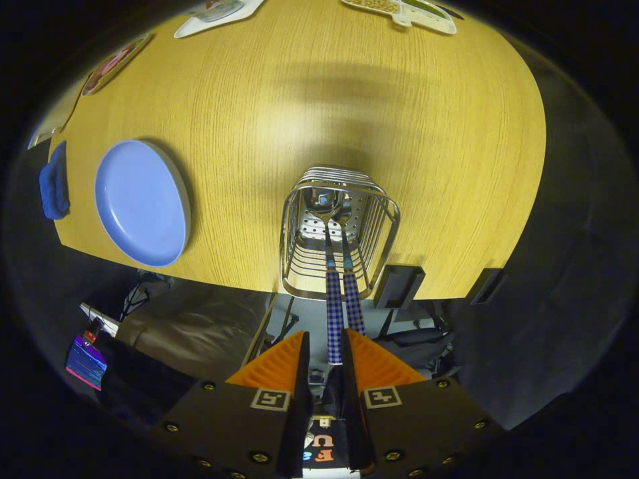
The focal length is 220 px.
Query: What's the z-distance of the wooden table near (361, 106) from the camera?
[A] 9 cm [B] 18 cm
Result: B
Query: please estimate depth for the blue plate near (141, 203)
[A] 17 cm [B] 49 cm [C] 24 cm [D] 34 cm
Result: C
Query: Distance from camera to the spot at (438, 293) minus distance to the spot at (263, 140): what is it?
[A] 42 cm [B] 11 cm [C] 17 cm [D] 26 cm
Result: B
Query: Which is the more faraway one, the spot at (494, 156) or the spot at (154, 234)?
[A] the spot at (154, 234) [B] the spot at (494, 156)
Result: A
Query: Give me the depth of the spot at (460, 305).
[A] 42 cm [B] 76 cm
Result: B
